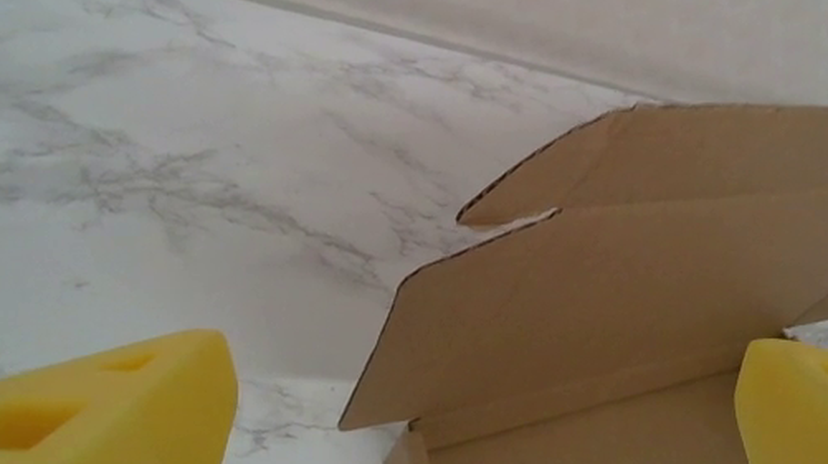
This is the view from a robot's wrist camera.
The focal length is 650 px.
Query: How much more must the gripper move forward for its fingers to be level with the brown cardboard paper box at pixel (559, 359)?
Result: around 16.1 cm
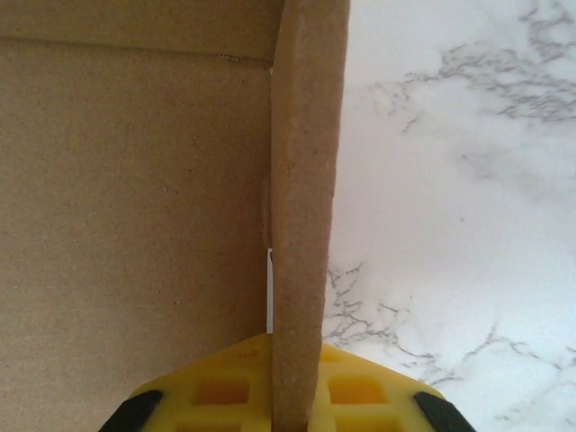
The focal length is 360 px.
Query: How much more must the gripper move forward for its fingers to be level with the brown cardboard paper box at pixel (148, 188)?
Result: around 2.2 cm
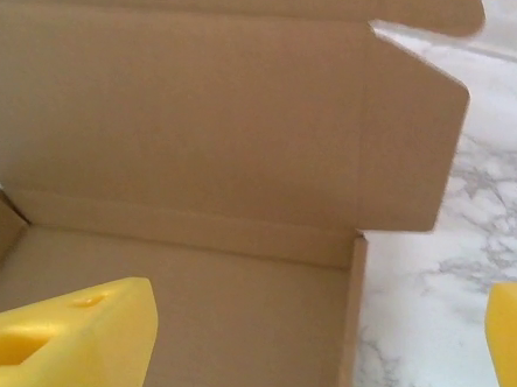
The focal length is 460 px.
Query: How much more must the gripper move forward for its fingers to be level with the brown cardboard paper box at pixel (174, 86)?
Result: around 15.1 cm
